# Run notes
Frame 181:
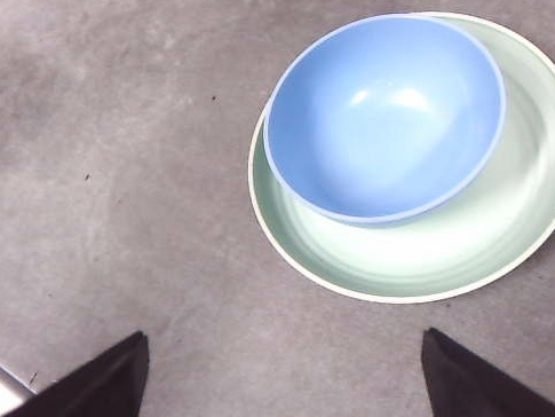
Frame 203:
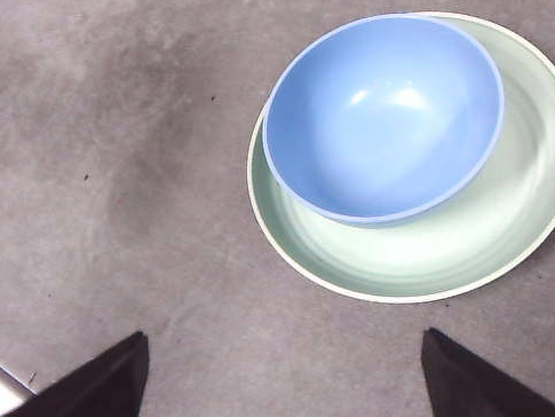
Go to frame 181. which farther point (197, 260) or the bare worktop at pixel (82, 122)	the bare worktop at pixel (82, 122)
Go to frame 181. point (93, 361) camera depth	10.4 centimeters
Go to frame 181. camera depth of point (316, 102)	34.9 centimeters
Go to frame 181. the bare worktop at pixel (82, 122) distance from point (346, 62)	23.7 centimeters
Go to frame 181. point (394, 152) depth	34.4 centimeters
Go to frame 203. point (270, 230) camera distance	32.9 centimeters
